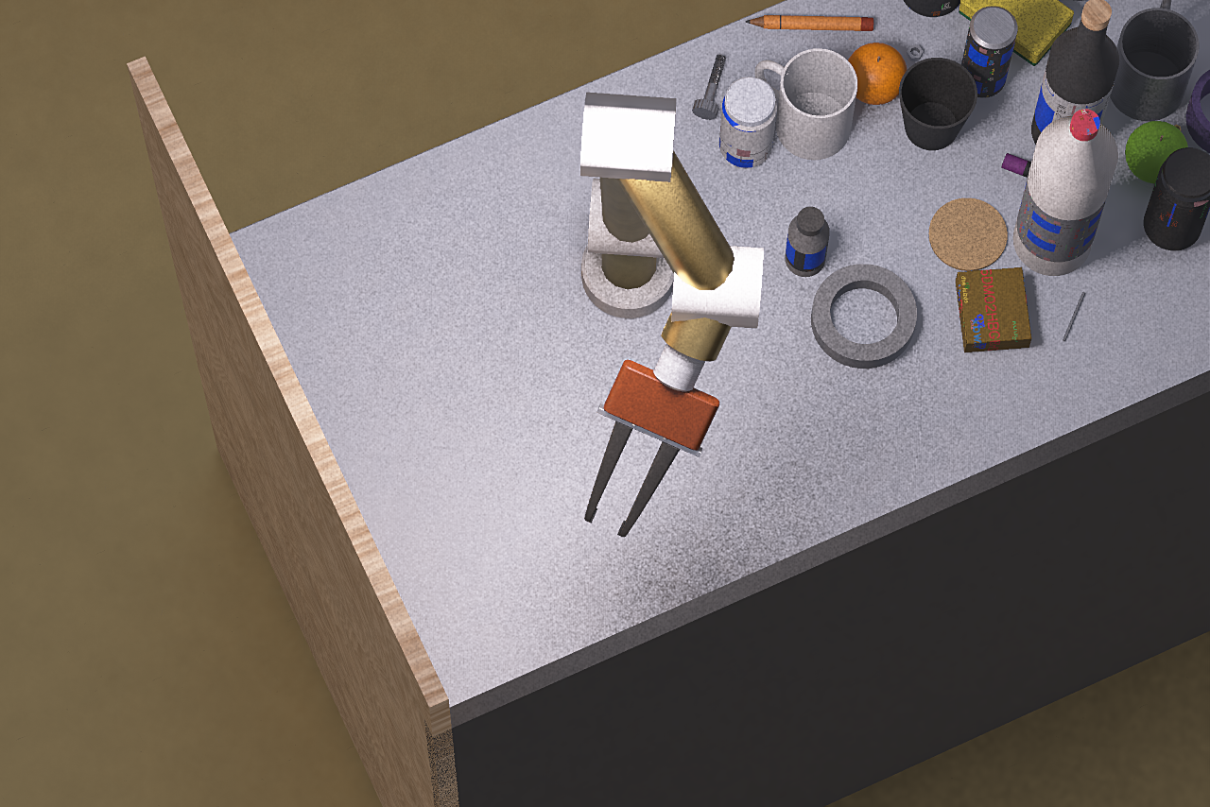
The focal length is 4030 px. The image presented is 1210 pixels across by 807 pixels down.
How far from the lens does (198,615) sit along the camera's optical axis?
499.9cm

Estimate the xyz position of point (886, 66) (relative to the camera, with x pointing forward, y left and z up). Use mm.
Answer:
(4499, -314, 376)

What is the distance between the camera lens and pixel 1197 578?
472.5cm

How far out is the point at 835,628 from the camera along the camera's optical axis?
420.3 centimetres

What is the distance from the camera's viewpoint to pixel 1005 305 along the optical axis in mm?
4435

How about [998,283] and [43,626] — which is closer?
[998,283]

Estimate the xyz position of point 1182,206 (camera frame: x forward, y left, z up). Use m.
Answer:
(4.373, -0.626, 0.214)

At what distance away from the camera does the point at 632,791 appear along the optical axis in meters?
4.433

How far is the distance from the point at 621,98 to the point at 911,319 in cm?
71.4

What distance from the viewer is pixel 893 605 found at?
4.223 m

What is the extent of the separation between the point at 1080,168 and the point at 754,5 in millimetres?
1142

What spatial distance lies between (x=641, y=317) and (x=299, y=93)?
3.158ft

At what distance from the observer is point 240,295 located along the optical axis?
3.953 meters

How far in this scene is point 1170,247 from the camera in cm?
447.6

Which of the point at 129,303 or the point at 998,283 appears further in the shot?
the point at 129,303

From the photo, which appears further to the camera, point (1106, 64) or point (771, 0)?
point (771, 0)

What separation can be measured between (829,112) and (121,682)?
1.163 meters
